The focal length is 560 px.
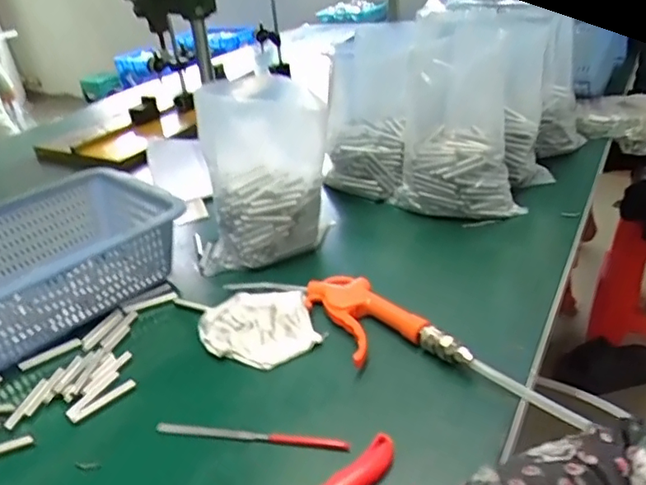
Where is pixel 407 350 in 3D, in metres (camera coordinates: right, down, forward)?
(0.078, 0.099, 0.515)

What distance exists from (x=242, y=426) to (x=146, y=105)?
948mm

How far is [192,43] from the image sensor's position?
47.28 inches

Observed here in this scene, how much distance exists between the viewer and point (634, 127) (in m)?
0.919

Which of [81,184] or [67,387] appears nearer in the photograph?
[67,387]

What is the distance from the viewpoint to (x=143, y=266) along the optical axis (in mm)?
619

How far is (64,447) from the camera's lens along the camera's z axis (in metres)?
0.457

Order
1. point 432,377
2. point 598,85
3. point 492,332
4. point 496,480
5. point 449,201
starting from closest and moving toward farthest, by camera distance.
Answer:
point 496,480
point 432,377
point 449,201
point 492,332
point 598,85

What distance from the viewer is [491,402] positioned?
1.505 feet

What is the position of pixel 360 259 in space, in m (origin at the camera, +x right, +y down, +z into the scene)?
(0.058, 0.026, 0.868)

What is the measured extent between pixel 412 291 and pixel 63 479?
1.844 feet

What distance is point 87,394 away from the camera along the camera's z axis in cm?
50.3

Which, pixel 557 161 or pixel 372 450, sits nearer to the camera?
pixel 372 450

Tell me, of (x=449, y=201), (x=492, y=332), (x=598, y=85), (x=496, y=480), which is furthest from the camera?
(x=598, y=85)

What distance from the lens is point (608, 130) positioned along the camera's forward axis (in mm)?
947

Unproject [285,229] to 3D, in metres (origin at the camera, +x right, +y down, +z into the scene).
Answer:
(-0.044, -0.015, 0.648)

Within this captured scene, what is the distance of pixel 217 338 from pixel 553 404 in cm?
30.3

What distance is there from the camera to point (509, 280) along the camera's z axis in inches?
30.60

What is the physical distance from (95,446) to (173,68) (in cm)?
96.5

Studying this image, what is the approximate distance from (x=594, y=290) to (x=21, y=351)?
1.649m

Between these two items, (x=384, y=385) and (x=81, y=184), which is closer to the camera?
(x=384, y=385)

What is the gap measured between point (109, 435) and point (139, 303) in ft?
0.605

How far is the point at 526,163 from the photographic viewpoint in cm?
78.3
